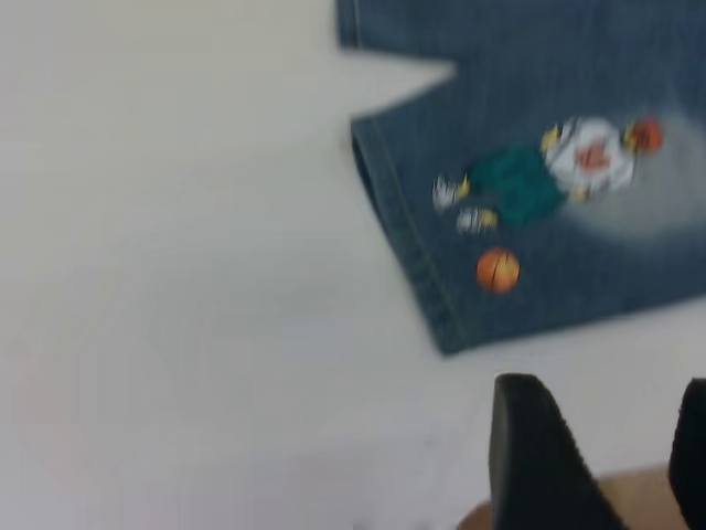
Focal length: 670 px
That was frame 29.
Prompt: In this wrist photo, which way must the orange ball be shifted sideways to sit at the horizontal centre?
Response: left

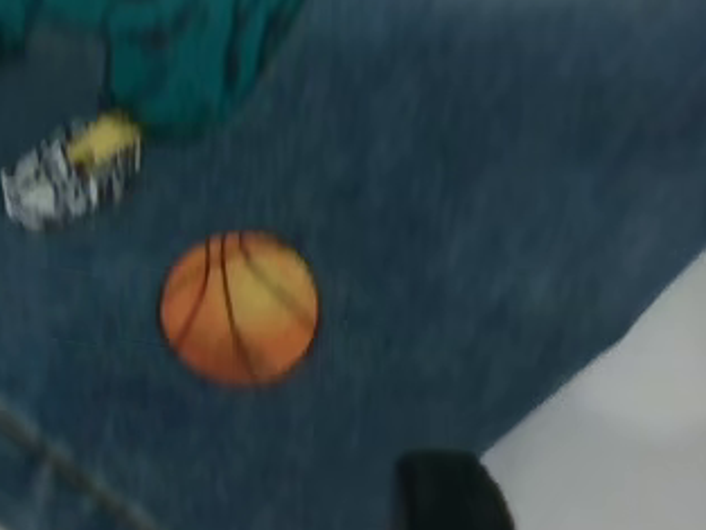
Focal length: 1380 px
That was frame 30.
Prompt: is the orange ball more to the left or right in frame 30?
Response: left

